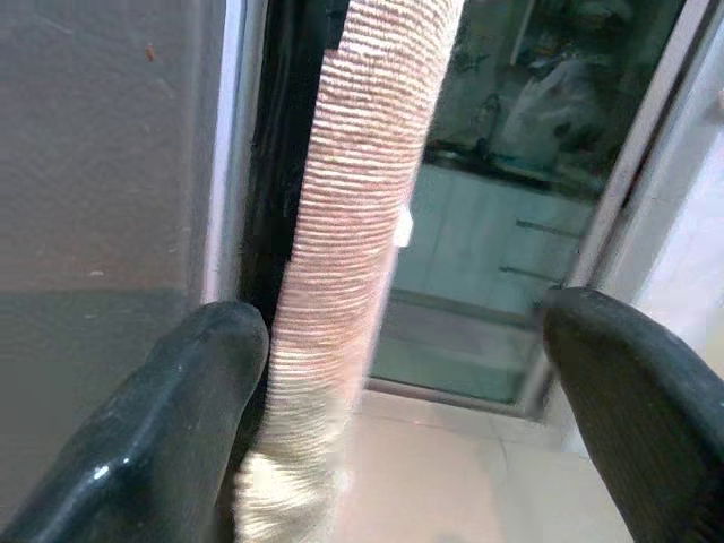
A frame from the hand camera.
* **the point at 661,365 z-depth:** 67 millimetres
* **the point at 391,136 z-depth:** 95 millimetres
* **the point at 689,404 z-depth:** 62 millimetres
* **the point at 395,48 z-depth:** 84 millimetres
